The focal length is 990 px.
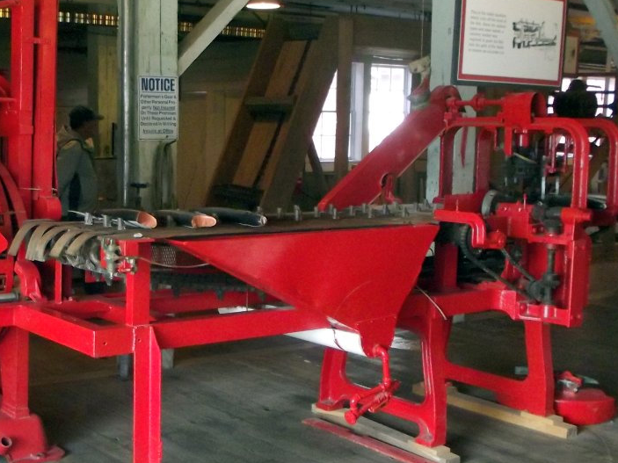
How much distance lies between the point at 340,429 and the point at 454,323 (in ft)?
9.77

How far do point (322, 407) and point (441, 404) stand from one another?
771 mm

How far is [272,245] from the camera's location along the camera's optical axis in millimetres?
3785

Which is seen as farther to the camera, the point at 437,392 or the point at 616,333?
the point at 616,333

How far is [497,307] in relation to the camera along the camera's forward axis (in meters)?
5.12

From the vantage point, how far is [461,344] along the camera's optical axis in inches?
279

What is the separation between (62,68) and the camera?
15711 millimetres

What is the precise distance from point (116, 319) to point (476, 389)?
2653 millimetres

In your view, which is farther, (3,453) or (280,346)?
(280,346)

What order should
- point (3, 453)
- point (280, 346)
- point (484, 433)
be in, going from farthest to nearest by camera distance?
point (280, 346)
point (484, 433)
point (3, 453)

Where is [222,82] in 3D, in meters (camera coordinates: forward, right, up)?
(14.63, -1.28, 2.23)

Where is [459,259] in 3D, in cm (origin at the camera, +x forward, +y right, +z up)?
(548, 82, -15)

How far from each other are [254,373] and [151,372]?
250 cm

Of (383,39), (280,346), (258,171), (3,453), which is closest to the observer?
(3,453)

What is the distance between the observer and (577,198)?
16.2 feet

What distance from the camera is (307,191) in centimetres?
1297

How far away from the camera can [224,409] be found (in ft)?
17.4

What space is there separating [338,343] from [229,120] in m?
10.3

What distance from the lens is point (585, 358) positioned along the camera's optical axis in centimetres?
680

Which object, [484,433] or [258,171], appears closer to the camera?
[484,433]

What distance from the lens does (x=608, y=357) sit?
6.88 metres

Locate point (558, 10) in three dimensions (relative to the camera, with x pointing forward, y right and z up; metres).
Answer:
(7.44, 1.84, 1.64)

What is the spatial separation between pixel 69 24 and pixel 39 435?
960 centimetres
